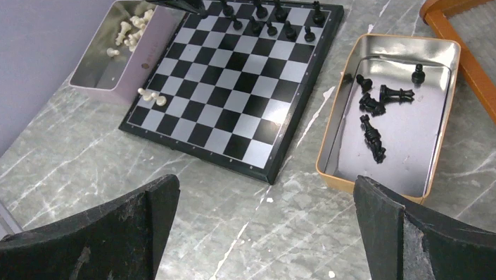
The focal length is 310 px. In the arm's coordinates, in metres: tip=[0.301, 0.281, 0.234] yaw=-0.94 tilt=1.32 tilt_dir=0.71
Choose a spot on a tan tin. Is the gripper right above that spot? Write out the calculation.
Tan tin: at (339, 126)
Where the gripper would land: (329, 244)
Gap right in the picture ≈ 0.024 m
Gap up in the picture ≈ 0.143 m
Picture right, in the arm's axes = (cos(yaw), sin(yaw)) = (cos(-0.94), sin(-0.94)) = (0.590, -0.808)
Picture up, in the arm's axes = (-sin(yaw), cos(yaw)) = (0.808, 0.590)
Move = gap right × picture right + gap up × picture up = 0.024 × (0.590, -0.808) + 0.143 × (0.808, 0.590) = (0.130, 0.065) m
New position = tip + move = (0.301, 0.281) + (0.130, 0.065) = (0.431, 0.346) m
Distance to move = √(0.130² + 0.065²) = 0.145 m
Lined up (within 0.02 m)? 0.145 ≥ 0.02, so no
